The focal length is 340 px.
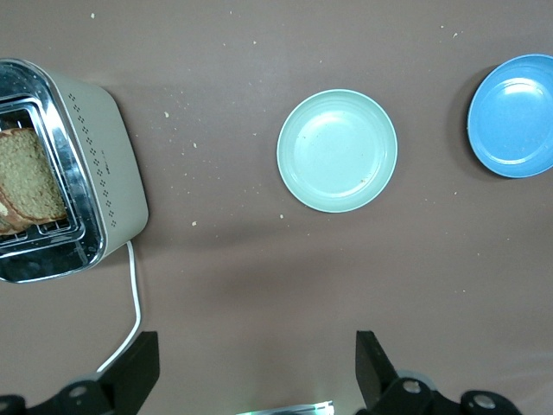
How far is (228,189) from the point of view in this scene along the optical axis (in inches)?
22.42

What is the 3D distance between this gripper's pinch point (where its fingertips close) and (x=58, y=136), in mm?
343

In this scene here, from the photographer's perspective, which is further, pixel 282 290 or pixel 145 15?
pixel 282 290

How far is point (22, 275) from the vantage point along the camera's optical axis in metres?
0.398

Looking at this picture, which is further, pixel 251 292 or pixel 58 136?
pixel 251 292

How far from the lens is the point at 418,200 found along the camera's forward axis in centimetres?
59.1

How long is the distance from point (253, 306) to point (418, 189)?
1.188ft

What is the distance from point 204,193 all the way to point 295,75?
245mm

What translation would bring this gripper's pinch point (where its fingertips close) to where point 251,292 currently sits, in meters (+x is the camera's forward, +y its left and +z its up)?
(0.445, 0.039, -0.086)

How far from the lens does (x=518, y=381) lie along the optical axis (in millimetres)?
679

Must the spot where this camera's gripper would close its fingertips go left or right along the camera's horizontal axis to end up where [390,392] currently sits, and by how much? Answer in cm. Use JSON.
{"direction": "right", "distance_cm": 4.5}

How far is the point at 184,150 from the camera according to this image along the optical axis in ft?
1.813

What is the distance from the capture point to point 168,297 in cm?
60.3

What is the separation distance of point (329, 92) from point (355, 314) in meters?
0.400

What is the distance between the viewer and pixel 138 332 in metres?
0.613

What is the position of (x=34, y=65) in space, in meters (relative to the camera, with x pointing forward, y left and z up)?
(0.358, 0.264, 0.157)

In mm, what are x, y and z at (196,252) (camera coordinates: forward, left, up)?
(589, 145, -73)

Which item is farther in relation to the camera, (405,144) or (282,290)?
(282,290)

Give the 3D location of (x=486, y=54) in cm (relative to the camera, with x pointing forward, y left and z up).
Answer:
(54.5, -34.1, 25.8)

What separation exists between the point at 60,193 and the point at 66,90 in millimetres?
121

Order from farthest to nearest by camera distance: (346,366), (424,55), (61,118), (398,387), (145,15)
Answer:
1. (346,366)
2. (424,55)
3. (145,15)
4. (61,118)
5. (398,387)

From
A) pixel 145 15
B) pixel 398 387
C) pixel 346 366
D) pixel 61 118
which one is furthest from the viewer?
pixel 346 366

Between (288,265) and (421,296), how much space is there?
261mm

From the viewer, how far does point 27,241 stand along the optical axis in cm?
38.9

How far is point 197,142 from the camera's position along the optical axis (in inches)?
21.69

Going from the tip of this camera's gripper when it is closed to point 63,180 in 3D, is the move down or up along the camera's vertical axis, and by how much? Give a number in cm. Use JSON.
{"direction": "up", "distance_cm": 9.7}

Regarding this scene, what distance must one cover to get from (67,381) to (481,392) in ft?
2.458
